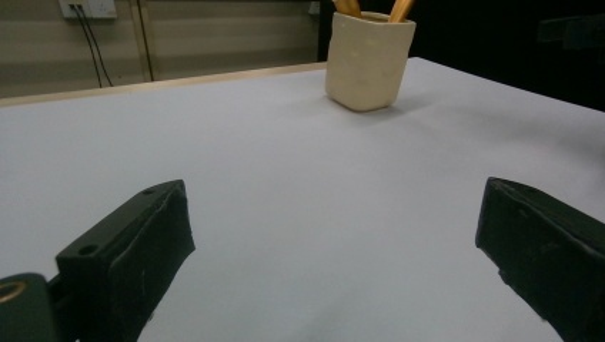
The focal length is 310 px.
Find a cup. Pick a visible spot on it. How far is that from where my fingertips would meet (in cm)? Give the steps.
Where the fingertips would meet: pixel (329, 191), depth: about 11.4 cm
Cup: pixel (370, 42), depth: about 35.0 cm
Forward = object depth - fingertip depth = 35.0 - 11.4 = 23.6 cm
Right of the fingertips: about 6.7 cm
Down from the fingertips: about -15.4 cm
Distance = sqrt(forward^2 + right^2 + down^2) = sqrt(23.6^2 + 6.7^2 + (-15.4)^2) = 29.0 cm
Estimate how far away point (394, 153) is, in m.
0.322
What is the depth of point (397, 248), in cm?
21.2
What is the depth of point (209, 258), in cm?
19.1
